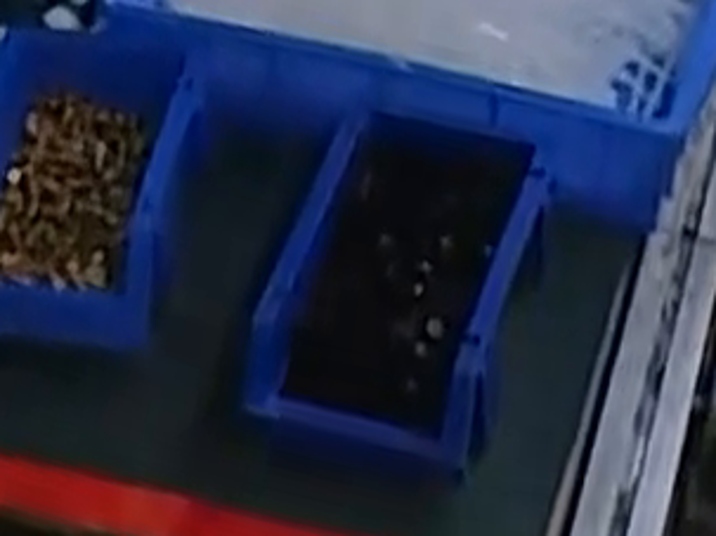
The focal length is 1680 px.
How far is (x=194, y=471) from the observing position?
2.411 feet

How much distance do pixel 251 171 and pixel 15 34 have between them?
6.80 inches

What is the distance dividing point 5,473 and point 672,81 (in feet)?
1.222

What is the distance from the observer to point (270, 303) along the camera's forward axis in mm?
722

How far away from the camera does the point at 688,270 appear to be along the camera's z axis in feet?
2.772

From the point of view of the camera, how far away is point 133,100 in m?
0.817

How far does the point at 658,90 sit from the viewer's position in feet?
2.746

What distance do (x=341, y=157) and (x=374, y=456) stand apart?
0.498 feet

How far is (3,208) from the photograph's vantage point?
0.808 meters

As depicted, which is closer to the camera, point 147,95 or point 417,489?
point 417,489

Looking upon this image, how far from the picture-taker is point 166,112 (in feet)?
2.631

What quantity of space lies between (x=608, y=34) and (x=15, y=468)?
14.09 inches

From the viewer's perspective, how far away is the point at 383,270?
2.466ft

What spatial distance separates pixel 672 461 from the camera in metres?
0.798

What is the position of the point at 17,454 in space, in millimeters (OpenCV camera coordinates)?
(-153, 84, 763)

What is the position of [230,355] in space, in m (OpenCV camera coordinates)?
(-0.055, 0.037, 0.723)

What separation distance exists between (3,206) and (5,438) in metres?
0.115

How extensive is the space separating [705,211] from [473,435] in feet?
0.793

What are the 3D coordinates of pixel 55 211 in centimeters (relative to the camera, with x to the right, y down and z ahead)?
(-14.3, -2.7, 80.4)

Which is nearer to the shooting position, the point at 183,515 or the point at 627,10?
the point at 183,515

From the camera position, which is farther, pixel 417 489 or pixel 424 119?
pixel 424 119
